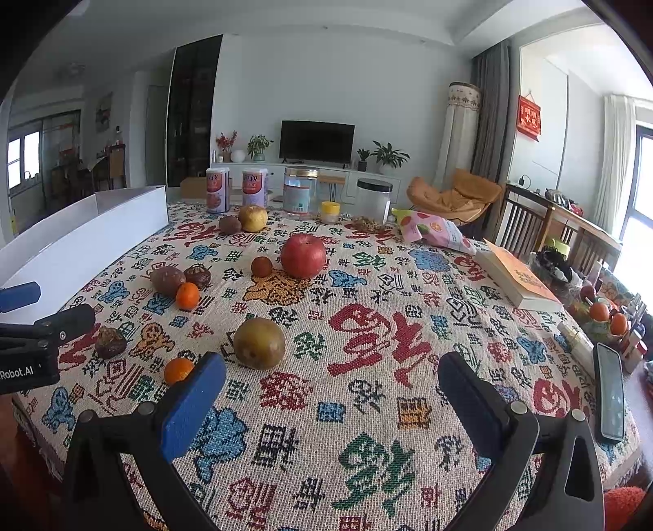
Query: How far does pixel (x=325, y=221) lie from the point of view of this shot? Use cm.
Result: 58.7 cm
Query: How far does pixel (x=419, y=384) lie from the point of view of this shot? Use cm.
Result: 22.0 cm
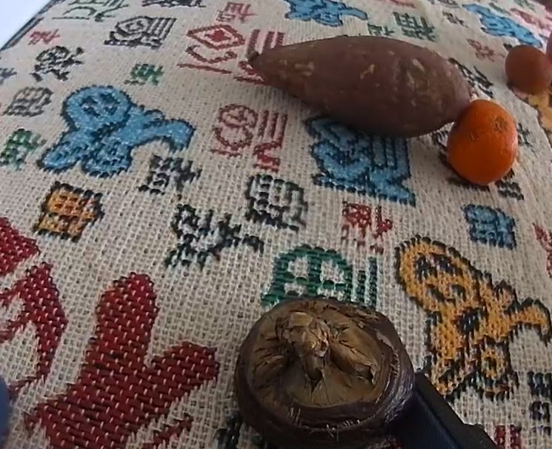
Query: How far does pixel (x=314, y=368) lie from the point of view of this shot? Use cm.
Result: 9.3 cm
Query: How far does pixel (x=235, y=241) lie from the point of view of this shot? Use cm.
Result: 14.0 cm
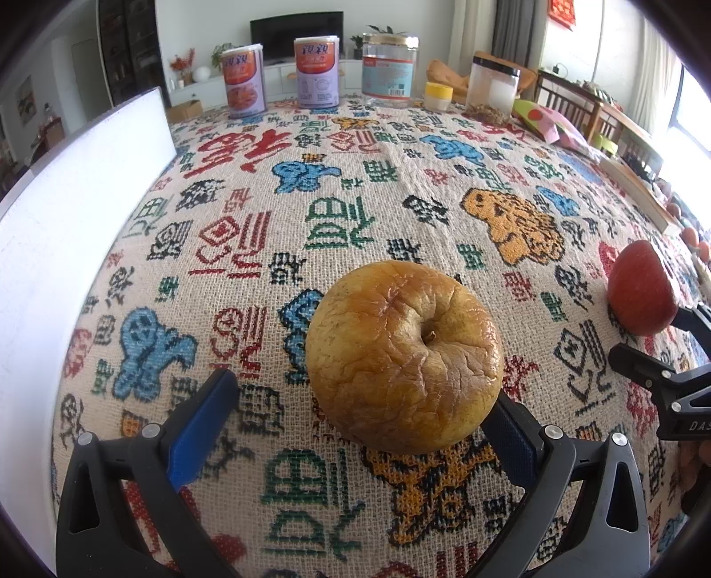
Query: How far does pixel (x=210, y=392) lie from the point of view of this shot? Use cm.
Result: 8.1 cm
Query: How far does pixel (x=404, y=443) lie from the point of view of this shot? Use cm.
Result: 6.4 cm
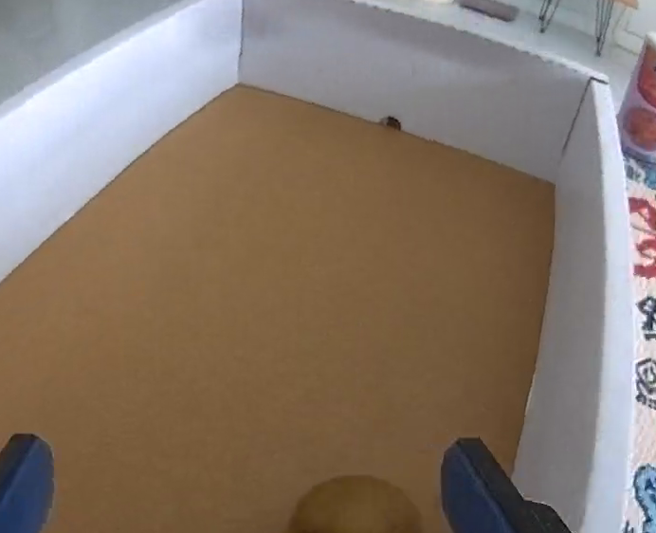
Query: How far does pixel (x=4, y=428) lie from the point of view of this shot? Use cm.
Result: 23.0 cm
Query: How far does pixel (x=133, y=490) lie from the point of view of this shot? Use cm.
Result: 22.2 cm
